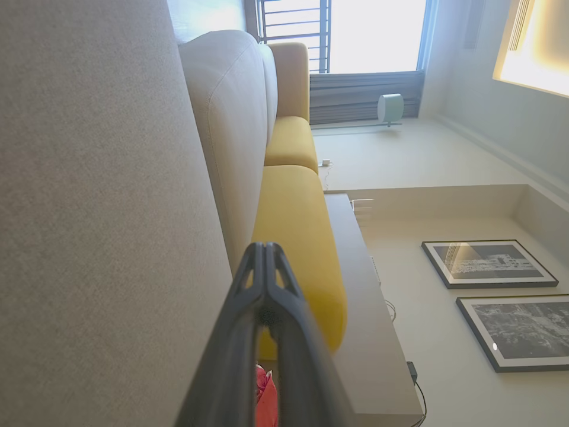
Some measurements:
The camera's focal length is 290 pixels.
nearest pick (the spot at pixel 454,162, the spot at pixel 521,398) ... spot at pixel 521,398
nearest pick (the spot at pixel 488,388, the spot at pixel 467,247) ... spot at pixel 488,388
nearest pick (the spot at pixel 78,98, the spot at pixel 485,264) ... spot at pixel 78,98
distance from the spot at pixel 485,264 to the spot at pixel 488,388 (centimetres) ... 86.4
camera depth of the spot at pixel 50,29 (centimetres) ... 15.2
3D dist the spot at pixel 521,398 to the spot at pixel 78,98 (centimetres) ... 165.8
